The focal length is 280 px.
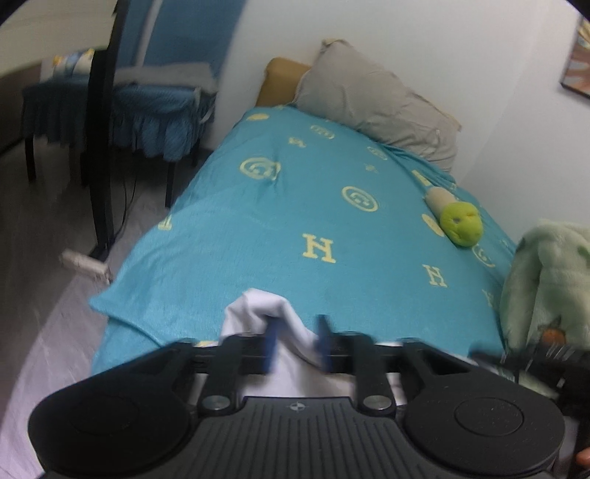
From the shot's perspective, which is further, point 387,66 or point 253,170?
point 387,66

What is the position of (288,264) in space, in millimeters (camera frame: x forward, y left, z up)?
(308, 11, -9)

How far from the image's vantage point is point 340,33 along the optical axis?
2.734 feet

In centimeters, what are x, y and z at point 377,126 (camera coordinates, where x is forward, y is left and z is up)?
(88.5, -28.4, 46.7)

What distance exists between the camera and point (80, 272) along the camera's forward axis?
591mm

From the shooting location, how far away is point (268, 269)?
0.292 meters

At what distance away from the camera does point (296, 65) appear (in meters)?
0.883

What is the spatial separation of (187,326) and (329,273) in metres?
0.172

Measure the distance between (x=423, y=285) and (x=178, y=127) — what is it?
78.3cm

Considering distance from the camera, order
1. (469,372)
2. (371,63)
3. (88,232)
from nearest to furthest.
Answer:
(469,372)
(88,232)
(371,63)

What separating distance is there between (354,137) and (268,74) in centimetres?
41.5

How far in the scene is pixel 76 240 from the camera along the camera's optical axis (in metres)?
0.661

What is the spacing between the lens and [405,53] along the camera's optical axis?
0.867 metres

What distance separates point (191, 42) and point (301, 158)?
0.830 meters

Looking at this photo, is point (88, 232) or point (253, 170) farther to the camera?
point (88, 232)

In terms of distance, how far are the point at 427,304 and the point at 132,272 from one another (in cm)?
36.9

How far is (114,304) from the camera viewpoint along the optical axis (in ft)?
0.705

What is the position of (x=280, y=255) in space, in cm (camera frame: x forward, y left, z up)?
(31.5, 2.0, 0.0)

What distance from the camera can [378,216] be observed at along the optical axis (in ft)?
1.591

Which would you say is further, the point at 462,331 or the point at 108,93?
the point at 108,93

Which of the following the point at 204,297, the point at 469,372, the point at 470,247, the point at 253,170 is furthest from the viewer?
the point at 470,247

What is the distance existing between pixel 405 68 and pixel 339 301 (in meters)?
1.137

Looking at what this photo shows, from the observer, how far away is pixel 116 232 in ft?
2.410
